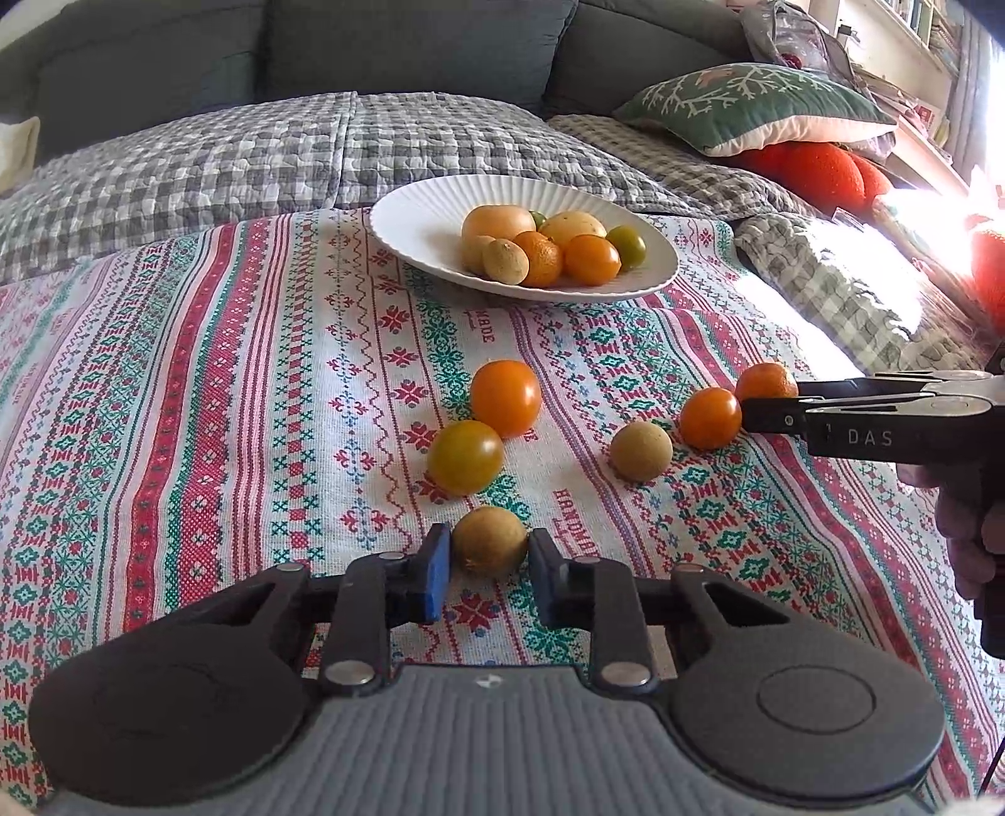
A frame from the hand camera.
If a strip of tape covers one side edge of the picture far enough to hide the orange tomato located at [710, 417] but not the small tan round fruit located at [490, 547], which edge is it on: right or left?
right

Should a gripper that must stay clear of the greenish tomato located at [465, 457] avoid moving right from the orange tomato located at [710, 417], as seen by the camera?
no

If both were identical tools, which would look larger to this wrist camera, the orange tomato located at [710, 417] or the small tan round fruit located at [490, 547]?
the small tan round fruit

